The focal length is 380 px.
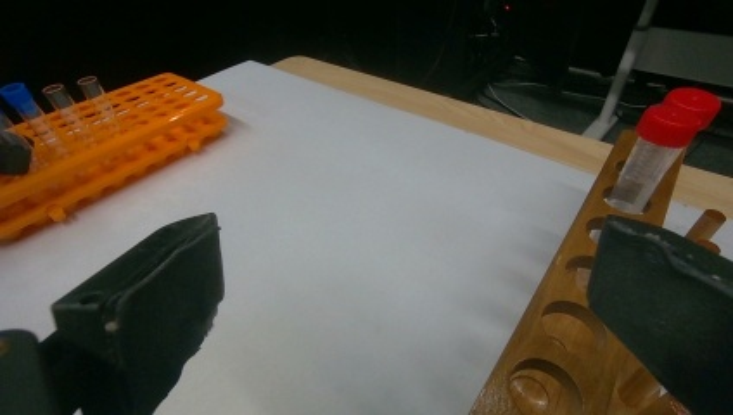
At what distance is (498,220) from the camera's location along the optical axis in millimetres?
306

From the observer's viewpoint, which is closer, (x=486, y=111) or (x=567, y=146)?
(x=567, y=146)

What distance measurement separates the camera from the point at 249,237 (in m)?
0.309

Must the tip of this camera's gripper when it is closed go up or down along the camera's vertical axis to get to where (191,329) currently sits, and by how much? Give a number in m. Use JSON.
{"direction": "down", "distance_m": 0.017}

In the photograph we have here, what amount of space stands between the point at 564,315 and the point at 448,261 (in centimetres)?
12.8

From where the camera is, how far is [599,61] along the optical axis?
176.5 centimetres

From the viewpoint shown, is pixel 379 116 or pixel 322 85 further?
pixel 322 85

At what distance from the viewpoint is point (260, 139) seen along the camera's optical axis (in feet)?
1.399

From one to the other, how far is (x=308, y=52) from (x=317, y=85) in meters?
1.164

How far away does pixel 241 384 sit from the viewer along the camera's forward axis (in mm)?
218

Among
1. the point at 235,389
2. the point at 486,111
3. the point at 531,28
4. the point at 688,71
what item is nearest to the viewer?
the point at 235,389

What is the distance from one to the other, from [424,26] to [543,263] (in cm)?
138.3

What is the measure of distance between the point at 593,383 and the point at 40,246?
15.70 inches

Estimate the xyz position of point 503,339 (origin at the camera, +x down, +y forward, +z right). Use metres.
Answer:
(0.081, 0.229, 0.085)

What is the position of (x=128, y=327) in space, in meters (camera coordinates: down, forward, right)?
(0.018, 0.056, -0.036)

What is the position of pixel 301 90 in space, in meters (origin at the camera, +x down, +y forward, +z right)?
(-0.160, 0.516, -0.088)

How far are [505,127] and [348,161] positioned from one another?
0.673ft

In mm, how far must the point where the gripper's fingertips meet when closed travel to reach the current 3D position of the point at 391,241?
185

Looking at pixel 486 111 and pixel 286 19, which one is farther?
pixel 286 19

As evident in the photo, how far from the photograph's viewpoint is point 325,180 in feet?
1.182

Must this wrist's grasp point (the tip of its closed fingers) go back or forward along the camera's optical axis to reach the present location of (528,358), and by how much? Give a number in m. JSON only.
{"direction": "forward", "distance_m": 0.021}

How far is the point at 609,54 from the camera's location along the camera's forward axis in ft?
5.662

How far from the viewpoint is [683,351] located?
0.065 metres

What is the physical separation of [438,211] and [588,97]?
179.2 centimetres

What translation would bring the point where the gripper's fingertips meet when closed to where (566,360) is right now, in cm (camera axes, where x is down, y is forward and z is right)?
(4.8, 2.0, 6.2)

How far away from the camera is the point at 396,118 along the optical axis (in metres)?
0.443

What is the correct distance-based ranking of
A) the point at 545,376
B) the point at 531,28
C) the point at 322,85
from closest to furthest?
the point at 545,376 < the point at 322,85 < the point at 531,28
